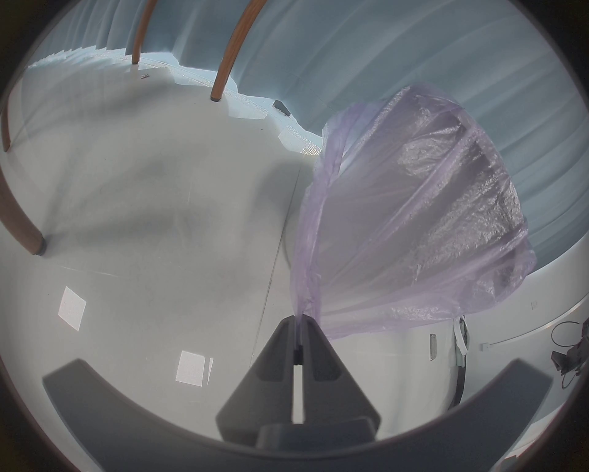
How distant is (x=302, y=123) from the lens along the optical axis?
36.1 centimetres

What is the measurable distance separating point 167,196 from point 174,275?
10.3 centimetres

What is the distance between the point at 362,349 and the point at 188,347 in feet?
1.07

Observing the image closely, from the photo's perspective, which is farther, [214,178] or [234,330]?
[214,178]

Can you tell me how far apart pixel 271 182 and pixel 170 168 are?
16.9 centimetres

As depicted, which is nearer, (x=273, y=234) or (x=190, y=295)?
(x=190, y=295)

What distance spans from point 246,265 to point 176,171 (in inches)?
6.67

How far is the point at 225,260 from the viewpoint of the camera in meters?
0.19

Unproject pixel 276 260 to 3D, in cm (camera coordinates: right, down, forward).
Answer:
(-2.6, 3.5, 23.0)

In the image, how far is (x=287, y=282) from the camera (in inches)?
8.94

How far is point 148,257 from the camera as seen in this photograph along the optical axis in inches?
5.47

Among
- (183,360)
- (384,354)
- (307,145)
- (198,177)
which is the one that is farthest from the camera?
(307,145)

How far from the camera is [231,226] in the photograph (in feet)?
0.68

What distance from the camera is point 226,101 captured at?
0.30 metres

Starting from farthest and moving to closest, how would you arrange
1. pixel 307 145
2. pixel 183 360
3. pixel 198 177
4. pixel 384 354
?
pixel 307 145 > pixel 384 354 > pixel 198 177 > pixel 183 360

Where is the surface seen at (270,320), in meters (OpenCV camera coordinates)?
(-0.031, 0.110, 0.194)

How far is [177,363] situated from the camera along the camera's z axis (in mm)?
122

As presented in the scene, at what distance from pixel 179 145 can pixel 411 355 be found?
2.621ft

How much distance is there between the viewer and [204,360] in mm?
141

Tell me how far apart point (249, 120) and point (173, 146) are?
20.0 cm

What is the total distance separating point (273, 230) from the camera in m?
0.24

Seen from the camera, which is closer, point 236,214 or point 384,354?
point 236,214

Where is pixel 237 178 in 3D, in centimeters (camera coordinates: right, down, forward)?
(-9.3, -9.5, 24.1)
